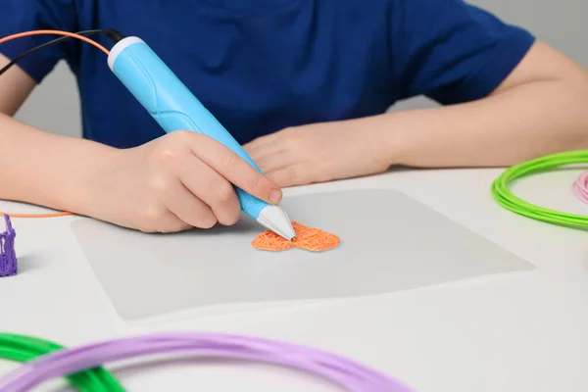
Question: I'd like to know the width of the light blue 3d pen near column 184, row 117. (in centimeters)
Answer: 3.0cm

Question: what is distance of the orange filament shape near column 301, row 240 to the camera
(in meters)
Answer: 0.633m

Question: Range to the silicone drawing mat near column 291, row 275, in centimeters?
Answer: 58.9cm

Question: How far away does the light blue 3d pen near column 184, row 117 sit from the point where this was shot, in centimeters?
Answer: 66.2cm

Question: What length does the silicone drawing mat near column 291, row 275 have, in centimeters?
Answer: 26.4cm

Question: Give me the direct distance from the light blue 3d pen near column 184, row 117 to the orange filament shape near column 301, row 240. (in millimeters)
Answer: 117mm

